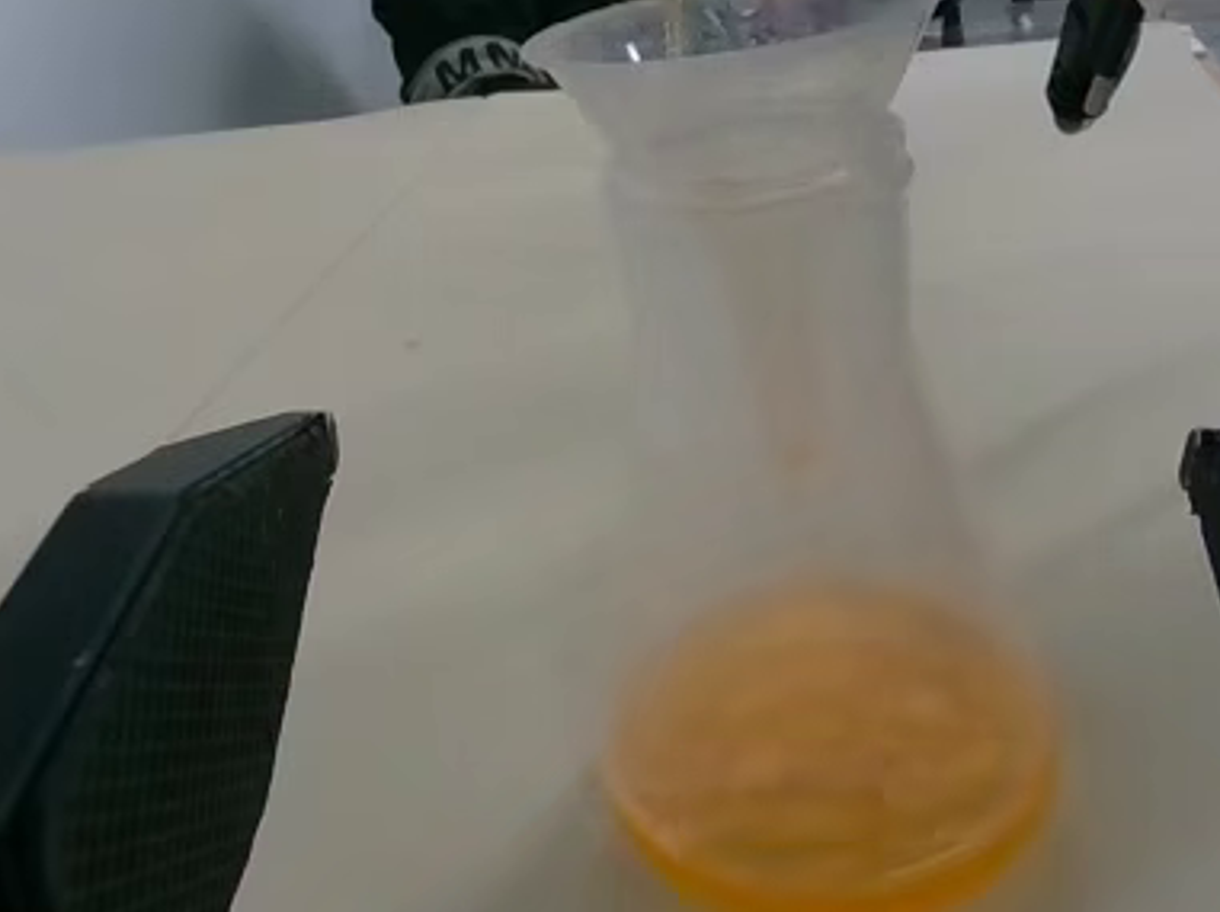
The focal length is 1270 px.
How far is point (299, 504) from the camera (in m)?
0.094
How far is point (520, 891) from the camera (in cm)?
22.2
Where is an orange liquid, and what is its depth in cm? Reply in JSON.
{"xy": [830, 763], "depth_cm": 23.4}
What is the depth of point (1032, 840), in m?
0.213
